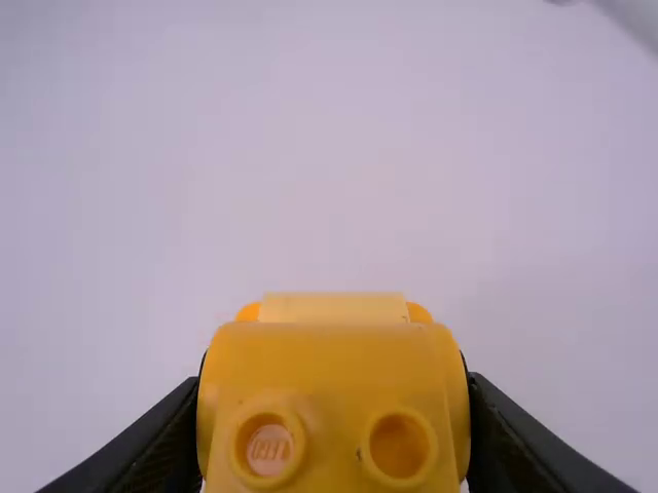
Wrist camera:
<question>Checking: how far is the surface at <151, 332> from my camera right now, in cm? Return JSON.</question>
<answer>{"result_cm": 20.7}</answer>
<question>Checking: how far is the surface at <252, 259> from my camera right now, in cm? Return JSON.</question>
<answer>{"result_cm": 22.6}</answer>
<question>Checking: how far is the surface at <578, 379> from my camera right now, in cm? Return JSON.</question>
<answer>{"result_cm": 21.5}</answer>
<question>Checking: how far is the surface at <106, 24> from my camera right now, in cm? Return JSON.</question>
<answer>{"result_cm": 27.8}</answer>
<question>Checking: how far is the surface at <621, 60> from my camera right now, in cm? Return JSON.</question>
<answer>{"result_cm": 30.8}</answer>
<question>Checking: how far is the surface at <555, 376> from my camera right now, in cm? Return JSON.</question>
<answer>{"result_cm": 21.4}</answer>
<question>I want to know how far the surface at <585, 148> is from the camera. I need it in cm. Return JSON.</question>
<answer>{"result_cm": 27.2}</answer>
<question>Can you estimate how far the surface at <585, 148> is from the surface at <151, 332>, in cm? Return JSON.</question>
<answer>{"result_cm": 29.6}</answer>
